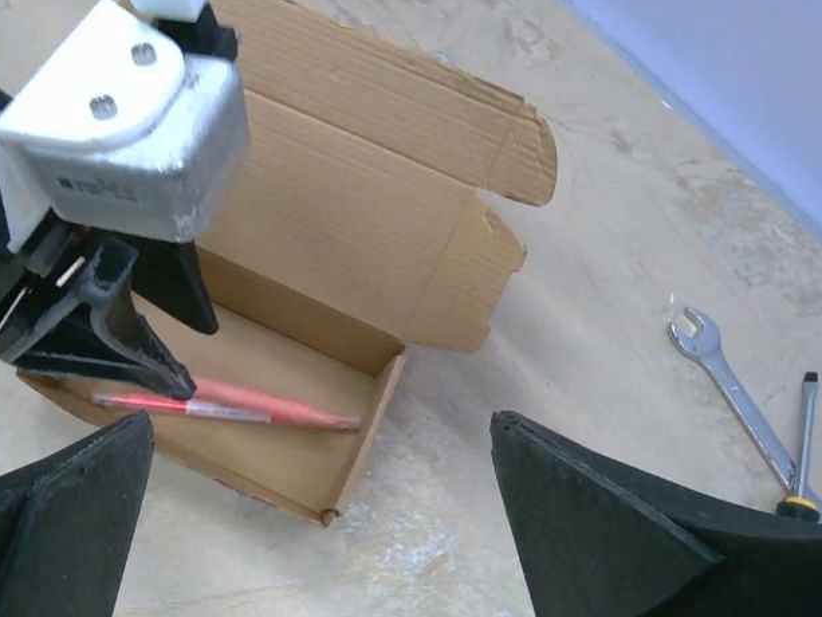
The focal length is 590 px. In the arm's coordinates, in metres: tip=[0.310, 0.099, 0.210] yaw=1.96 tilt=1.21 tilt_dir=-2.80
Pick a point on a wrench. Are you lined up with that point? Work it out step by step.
Wrench: pixel (700, 346)
Spot straight below the gripper: (279, 531)
Gap right in the picture: about 0.283 m
Gap up in the picture: about 0.115 m
Picture right, in the arm's axes = (cos(yaw), sin(yaw)) = (cos(1.96), sin(1.96)) = (-0.379, 0.925)
Picture up, in the arm's axes = (-sin(yaw), cos(yaw)) = (-0.925, -0.379)
Move = gap right * picture right + gap up * picture up = 0.283 * (-0.379, 0.925) + 0.115 * (-0.925, -0.379) = (-0.214, 0.218) m
Goal = tip + move = (0.310, 0.099) + (-0.214, 0.218) = (0.096, 0.317) m
Distance to move = sqrt((-0.214)^2 + 0.218^2) = 0.305 m
Lined up (within 0.02 m)? 0.305 >= 0.02, so no
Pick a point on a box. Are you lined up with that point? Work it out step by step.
Box: pixel (360, 255)
Spot straight below the gripper: (279, 531)
Gap right in the picture: about 0.036 m
Gap up in the picture: about 0.130 m
Picture right, in the arm's axes = (cos(yaw), sin(yaw)) = (cos(1.96), sin(1.96)) = (-0.379, 0.925)
Picture up, in the arm's axes = (-sin(yaw), cos(yaw)) = (-0.925, -0.379)
Move = gap right * picture right + gap up * picture up = 0.036 * (-0.379, 0.925) + 0.130 * (-0.925, -0.379) = (-0.134, -0.016) m
Goal = tip + move = (0.310, 0.099) + (-0.134, -0.016) = (0.176, 0.083) m
Distance to move = sqrt((-0.134)^2 + (-0.016)^2) = 0.135 m
Lined up (within 0.02 m)? 0.135 >= 0.02, so no
